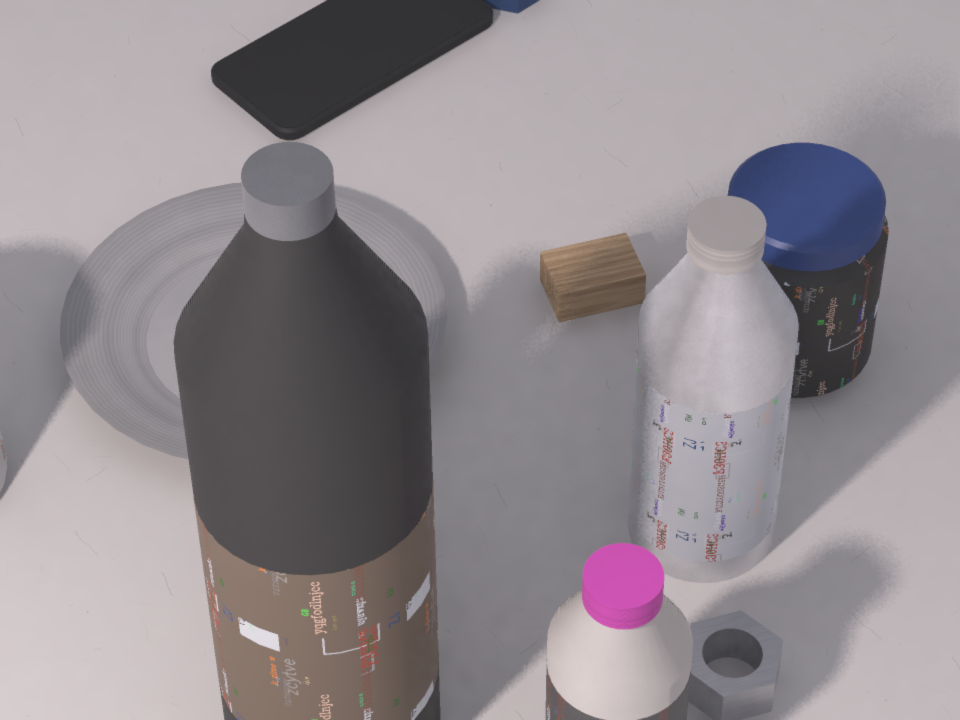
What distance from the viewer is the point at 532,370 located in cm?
122.7

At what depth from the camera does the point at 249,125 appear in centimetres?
133.7

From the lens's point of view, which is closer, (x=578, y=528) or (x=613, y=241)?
(x=578, y=528)

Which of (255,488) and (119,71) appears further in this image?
(119,71)

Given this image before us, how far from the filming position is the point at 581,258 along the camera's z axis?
1247 millimetres

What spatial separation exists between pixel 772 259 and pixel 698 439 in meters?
0.112

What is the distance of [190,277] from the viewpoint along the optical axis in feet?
4.140

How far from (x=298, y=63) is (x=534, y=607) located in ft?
1.165

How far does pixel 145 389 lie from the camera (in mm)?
1209

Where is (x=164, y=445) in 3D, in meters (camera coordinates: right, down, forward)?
(-0.138, 0.038, 1.177)

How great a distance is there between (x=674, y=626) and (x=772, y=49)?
1.511 feet

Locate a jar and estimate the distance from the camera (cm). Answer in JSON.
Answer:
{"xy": [821, 253], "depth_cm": 114.1}

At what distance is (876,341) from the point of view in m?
1.237

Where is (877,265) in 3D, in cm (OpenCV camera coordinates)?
(17.3, -4.1, 116.6)

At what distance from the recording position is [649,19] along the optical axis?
1389mm

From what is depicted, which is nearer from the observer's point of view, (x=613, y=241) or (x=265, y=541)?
(x=265, y=541)

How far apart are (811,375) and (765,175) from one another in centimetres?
9.4

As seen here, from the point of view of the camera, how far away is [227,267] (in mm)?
893

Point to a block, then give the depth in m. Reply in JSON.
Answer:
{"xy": [592, 277], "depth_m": 1.239}
